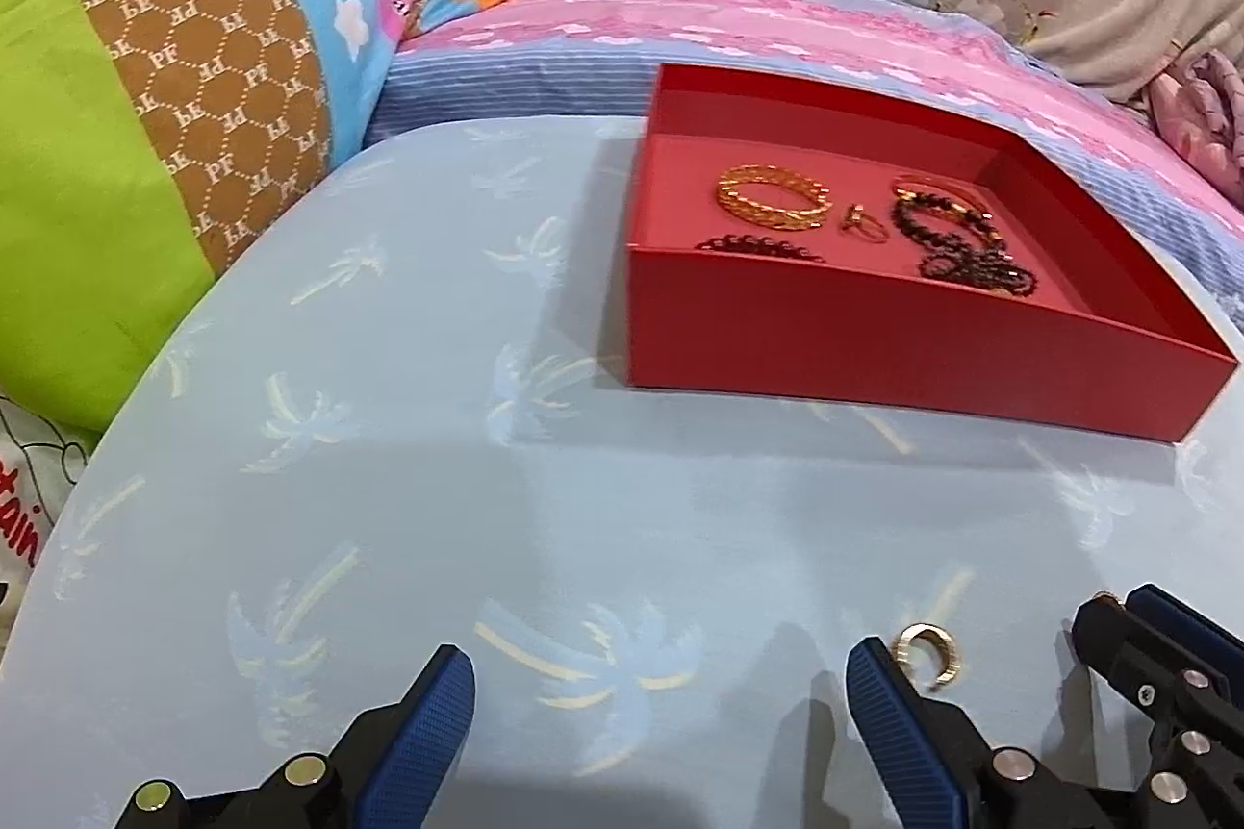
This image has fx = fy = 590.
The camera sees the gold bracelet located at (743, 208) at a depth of twenty-five centimetres.
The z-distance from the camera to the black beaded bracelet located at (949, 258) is twenty-three centimetres.
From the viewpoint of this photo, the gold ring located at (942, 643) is thirteen centimetres away.
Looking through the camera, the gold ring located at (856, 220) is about twenty-five centimetres away.
